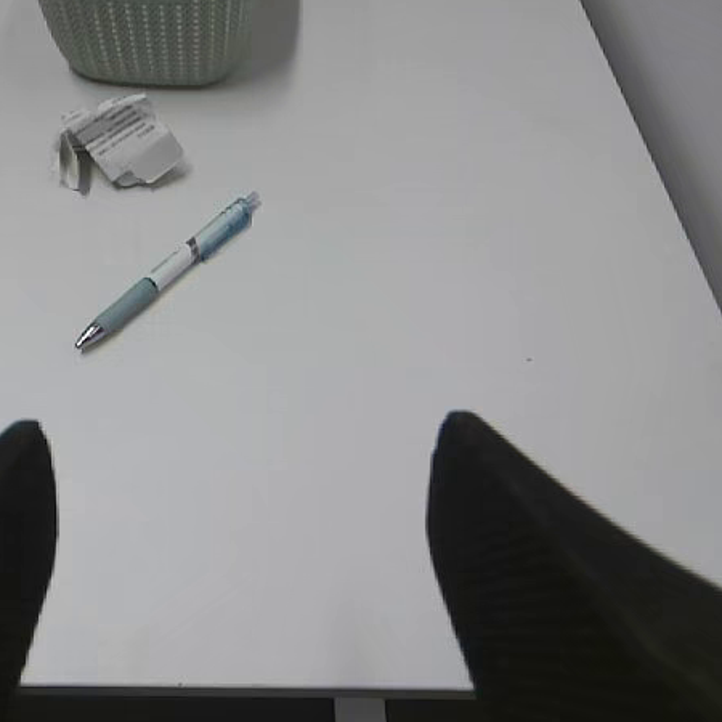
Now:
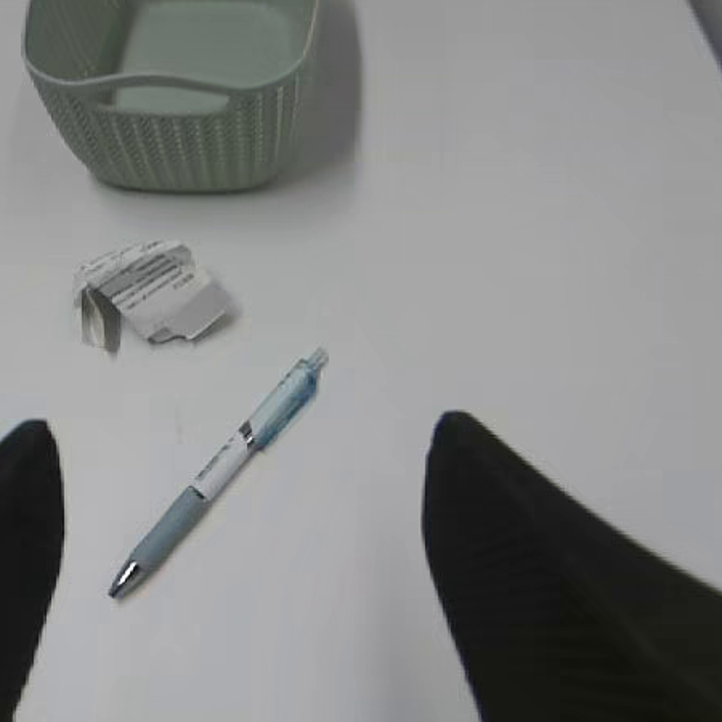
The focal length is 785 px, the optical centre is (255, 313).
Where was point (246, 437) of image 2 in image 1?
[191, 246]
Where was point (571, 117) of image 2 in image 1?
[469, 47]
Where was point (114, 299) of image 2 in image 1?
[88, 146]
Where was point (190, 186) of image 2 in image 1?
[153, 78]
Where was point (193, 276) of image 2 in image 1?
[154, 127]
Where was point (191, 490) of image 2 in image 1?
[147, 279]
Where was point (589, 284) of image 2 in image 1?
[474, 158]
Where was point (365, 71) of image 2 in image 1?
[303, 9]
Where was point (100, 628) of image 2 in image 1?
[67, 372]
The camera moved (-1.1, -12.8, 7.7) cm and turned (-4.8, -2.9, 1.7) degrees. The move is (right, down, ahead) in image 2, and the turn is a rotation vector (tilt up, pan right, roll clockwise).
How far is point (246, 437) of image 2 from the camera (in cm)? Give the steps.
Match in image 1: (191, 246)
Lens distortion: small
Without the rotation = (191, 246) rotated by (4.8, 2.9, -1.7) degrees = (227, 181)
Disparity in y = 181 - 437 = -256 px
Pixels from centre = 181 - 313 = -132 px
Depth = (focal length * move down - pixels from centre * move ahead) / disparity = (785 * (-12.8) - (-132) * 7.7) / (-256) = (-10048 - (-1016.4)) / (-256) = -9031.6 / (-256) = 35.3 cm
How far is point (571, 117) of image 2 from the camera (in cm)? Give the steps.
Match in image 1: (469, 47)
Lens distortion: small
Without the rotation = (469, 47) rotated by (4.8, 2.9, -1.7) degrees = (511, -41)
Disparity in y = -41 - 117 = -158 px
Pixels from centre = -41 - 313 = -354 px
Depth = (focal length * move down - pixels from centre * move ahead) / disparity = (785 * (-12.8) - (-354) * 7.7) / (-158) = (-10048 - (-2725.8)) / (-158) = -7322.2 / (-158) = 46.3 cm
